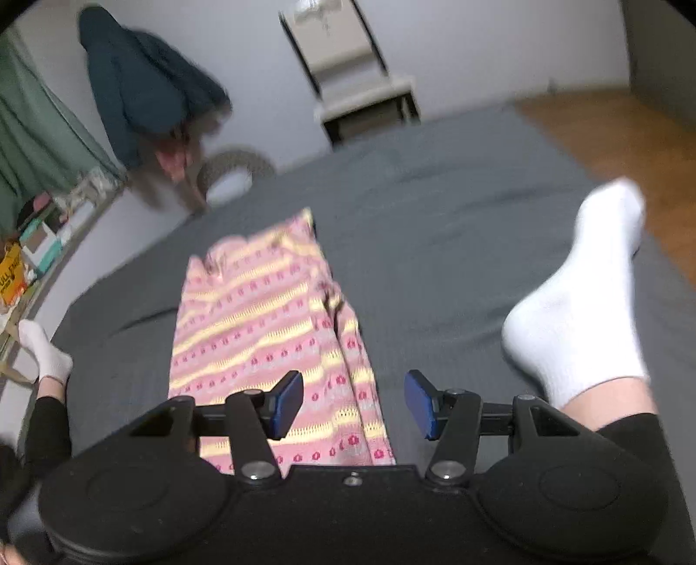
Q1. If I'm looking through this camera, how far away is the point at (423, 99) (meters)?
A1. approximately 1.427 m

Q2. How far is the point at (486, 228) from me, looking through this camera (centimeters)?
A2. approximately 32.4 cm

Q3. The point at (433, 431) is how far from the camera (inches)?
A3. approximately 3.6 in

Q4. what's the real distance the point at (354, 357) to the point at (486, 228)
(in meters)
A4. approximately 0.196 m

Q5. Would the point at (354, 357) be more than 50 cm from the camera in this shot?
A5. no

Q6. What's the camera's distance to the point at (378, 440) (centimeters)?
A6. approximately 22.4 cm

